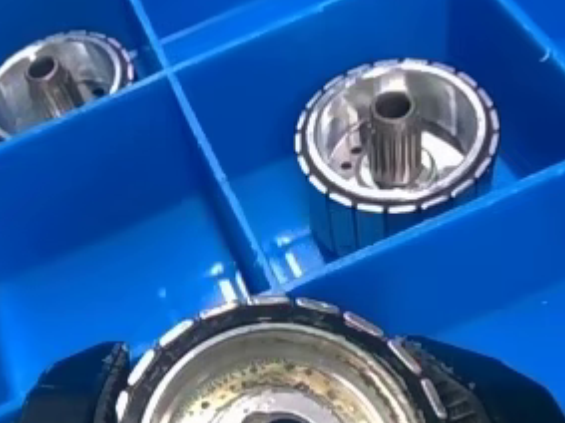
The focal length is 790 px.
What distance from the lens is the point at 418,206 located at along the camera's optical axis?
0.136 metres

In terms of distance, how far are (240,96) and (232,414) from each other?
0.261ft

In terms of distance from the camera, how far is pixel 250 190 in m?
0.167

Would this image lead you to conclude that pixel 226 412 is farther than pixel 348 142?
No

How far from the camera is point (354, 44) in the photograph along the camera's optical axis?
156mm

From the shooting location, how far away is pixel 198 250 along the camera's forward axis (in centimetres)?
16.2

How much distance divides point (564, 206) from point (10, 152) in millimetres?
92

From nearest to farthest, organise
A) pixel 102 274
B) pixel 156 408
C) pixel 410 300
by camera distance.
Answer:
pixel 156 408
pixel 410 300
pixel 102 274

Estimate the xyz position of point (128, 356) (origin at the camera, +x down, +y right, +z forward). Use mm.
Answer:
(18, -20, 98)

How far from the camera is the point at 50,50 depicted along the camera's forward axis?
0.538 ft

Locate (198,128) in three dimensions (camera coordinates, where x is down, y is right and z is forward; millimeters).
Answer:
(-14, -15, 138)

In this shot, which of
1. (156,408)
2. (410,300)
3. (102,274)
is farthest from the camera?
(102,274)

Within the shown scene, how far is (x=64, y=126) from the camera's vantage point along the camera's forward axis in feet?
0.455

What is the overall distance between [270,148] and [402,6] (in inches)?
1.45

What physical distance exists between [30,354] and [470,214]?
8.9 cm

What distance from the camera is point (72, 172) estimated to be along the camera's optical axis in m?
0.147

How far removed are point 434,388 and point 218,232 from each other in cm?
7.8

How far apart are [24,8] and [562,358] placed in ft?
0.426

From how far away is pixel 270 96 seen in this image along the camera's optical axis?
15.6 centimetres

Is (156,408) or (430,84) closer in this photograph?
(156,408)

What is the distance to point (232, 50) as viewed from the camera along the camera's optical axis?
0.144 meters

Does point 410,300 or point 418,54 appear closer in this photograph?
point 410,300

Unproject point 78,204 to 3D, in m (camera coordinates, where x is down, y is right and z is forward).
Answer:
(-0.001, -0.040, 0.153)
